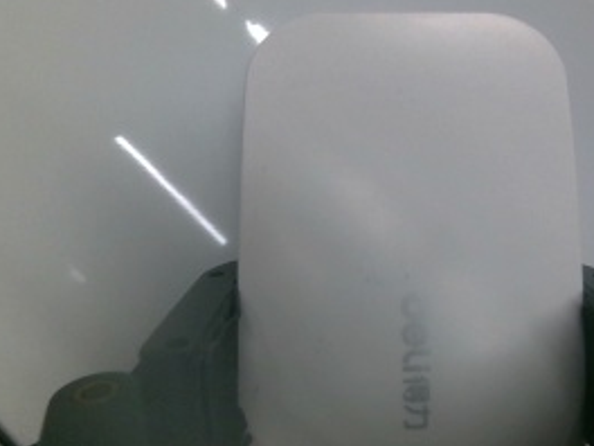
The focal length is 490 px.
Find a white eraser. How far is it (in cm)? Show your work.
Pixel: (412, 275)
Endpoints: (239, 273), (579, 273)
Apparent size = 579 - 239 = 340 px
Actual size ≈ 5.9 cm
Depth = focal length * actual size / apparent size = 490 * 5.9 / 340 = 8.5 cm
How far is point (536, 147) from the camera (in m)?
0.087
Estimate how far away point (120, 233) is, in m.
0.113
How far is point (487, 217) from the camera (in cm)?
8.5
